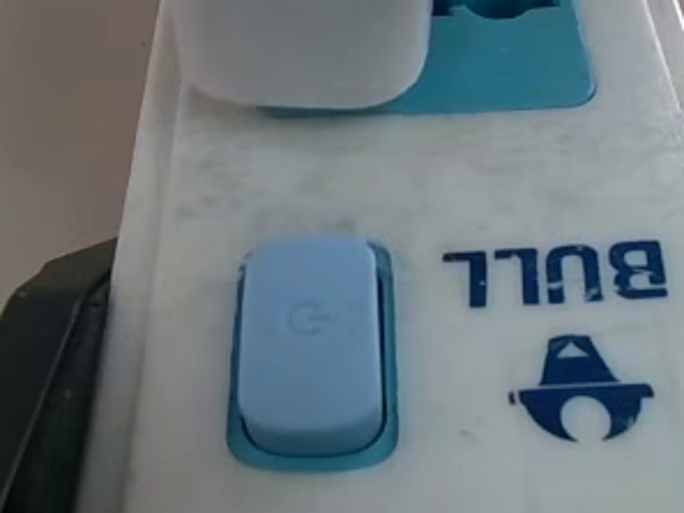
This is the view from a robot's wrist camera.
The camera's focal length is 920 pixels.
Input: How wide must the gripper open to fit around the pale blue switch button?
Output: 0.4 in
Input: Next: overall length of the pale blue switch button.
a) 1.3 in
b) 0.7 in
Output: b
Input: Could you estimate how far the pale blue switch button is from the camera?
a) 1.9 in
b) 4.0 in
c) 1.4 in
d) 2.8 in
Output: d
